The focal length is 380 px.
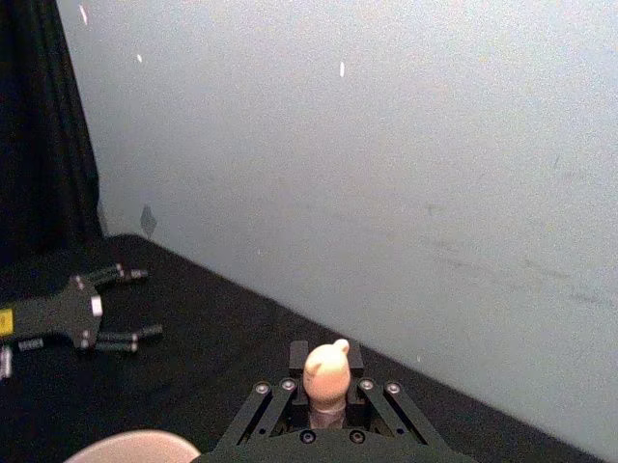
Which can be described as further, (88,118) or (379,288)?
(88,118)

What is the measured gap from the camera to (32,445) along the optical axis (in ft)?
1.246

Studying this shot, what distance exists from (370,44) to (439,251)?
24.4cm

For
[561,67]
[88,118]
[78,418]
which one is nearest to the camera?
[561,67]

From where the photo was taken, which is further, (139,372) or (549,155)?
(139,372)

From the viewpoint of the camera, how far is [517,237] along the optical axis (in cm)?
38.0

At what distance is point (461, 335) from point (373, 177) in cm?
21.5

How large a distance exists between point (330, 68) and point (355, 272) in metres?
0.263

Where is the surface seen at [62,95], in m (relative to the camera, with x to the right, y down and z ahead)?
(-0.537, -0.301, 0.828)

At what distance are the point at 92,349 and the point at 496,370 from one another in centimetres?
42.8

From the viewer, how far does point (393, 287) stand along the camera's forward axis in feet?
1.605

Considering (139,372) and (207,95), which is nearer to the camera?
(139,372)

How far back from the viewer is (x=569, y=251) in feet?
1.167

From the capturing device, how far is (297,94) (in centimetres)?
49.4

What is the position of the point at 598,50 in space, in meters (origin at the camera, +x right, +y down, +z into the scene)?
(0.234, -0.146, 0.303)

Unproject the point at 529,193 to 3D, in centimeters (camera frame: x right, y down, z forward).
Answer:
(21.4, -3.7, 36.2)

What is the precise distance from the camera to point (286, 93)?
505mm

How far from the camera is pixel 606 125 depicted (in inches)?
12.32

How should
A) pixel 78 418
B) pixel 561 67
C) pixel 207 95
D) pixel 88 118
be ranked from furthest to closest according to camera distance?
pixel 88 118 > pixel 207 95 > pixel 78 418 > pixel 561 67

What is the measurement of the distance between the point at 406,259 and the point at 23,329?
0.400 m

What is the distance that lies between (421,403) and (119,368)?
1.232ft

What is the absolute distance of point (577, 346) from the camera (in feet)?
1.230

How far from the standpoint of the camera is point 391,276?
48.6 centimetres
